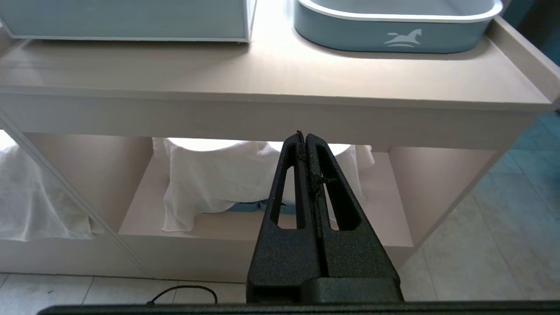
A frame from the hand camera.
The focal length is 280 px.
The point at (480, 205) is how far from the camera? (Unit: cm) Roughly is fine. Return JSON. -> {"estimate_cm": 133}
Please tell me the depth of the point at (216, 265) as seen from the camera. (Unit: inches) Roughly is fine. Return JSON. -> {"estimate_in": 37}
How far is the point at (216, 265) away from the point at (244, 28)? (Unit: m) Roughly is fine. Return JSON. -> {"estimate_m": 0.76}
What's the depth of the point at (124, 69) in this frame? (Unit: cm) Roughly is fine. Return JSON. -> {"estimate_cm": 42}
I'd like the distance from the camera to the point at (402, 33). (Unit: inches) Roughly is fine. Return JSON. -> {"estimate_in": 17}
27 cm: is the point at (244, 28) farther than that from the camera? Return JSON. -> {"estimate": true}
